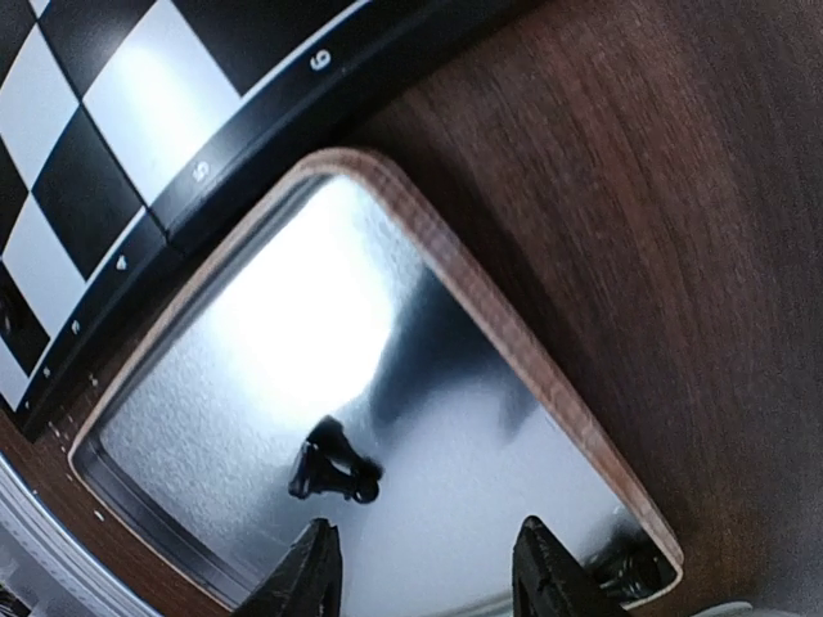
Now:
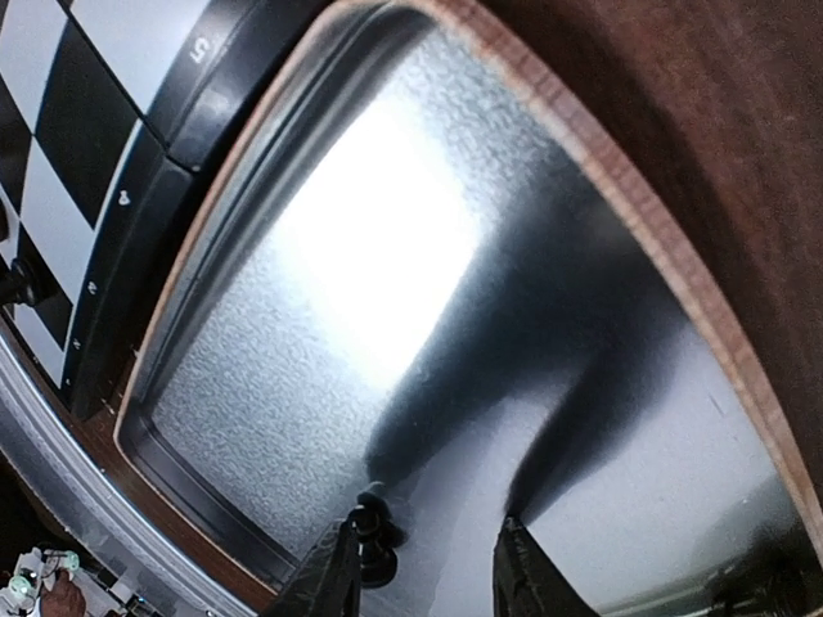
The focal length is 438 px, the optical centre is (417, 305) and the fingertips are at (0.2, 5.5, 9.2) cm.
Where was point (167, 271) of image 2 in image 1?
[151, 324]
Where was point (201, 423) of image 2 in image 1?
[151, 443]
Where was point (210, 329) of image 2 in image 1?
[172, 365]
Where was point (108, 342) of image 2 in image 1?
[76, 373]
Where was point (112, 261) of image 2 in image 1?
[100, 309]
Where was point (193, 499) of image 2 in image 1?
[137, 512]
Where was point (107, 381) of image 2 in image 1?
[59, 406]
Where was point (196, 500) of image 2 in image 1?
[139, 513]
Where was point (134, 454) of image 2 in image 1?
[85, 473]
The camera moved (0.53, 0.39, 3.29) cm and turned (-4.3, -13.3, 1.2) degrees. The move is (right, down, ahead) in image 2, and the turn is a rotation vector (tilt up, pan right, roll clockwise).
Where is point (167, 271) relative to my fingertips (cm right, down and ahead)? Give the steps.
Match in image 1: (151, 324)
Lens distortion: too large to triangulate
Depth by eye ≈ 8.2 cm
Right of the camera ≈ -5.3 cm
Down from the camera ≈ -0.7 cm
Offset = (right, down, depth) - fingertips = (-5.3, -0.7, 8.2) - (0.2, 5.5, 9.2) = (-5.5, -6.2, -1.0) cm
If I closed now, would that point be between the fingertips? no
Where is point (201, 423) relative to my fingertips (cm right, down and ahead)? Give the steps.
Match in image 1: (151, 443)
Lens distortion: too large to triangulate
Depth by eye ≈ 12.0 cm
Right of the camera ≈ -6.7 cm
Down from the camera ≈ 3.6 cm
Offset = (right, down, depth) - fingertips = (-6.7, 3.6, 12.0) - (0.2, 5.5, 9.2) = (-6.9, -1.9, 2.8) cm
If I closed now, would that point be between the fingertips? no
